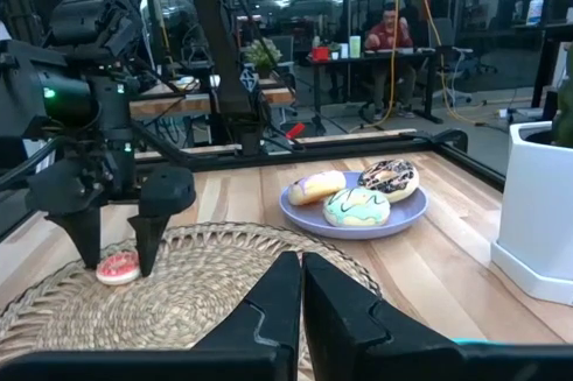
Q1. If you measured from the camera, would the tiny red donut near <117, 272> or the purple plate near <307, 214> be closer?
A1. The tiny red donut

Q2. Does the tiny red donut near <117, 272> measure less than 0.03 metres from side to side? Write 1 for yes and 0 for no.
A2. 0

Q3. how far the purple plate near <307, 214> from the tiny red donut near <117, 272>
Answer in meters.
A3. Approx. 0.248 metres

